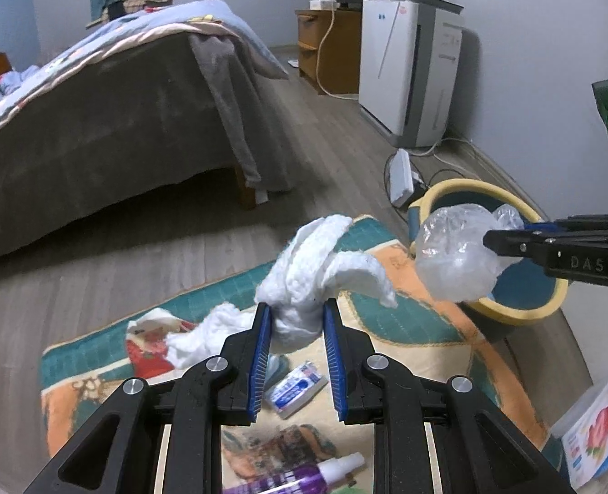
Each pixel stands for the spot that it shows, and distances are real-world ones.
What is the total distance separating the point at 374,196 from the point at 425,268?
2.113 ft

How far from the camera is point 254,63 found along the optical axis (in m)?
0.535

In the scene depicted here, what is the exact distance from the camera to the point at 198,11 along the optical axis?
436 mm

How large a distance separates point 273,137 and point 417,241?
546mm

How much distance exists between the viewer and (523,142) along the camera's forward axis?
638 mm

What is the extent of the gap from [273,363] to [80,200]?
686 mm

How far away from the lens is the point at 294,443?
0.204 meters

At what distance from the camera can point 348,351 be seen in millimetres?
85

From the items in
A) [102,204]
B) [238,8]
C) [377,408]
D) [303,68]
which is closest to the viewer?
[377,408]

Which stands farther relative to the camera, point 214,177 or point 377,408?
point 214,177

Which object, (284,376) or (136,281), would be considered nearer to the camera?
(284,376)

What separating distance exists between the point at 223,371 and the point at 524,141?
98.5cm

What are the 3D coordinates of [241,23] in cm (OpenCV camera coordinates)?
(-14.2, -51.4, 48.2)

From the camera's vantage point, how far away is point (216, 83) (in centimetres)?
45.7

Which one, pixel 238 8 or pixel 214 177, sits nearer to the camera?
pixel 214 177

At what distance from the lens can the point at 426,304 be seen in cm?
28.4

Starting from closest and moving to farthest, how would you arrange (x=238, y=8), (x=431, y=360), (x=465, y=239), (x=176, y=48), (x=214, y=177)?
1. (x=465, y=239)
2. (x=431, y=360)
3. (x=176, y=48)
4. (x=214, y=177)
5. (x=238, y=8)

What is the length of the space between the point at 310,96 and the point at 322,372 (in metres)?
1.438

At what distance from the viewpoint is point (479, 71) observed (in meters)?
0.699

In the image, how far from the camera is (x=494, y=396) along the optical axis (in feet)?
0.673

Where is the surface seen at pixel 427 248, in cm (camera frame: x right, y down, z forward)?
(8.0, 0.1, 17.0)

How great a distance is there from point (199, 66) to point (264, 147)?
0.817 ft

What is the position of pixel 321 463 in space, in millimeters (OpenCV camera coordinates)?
(15, 177, 179)
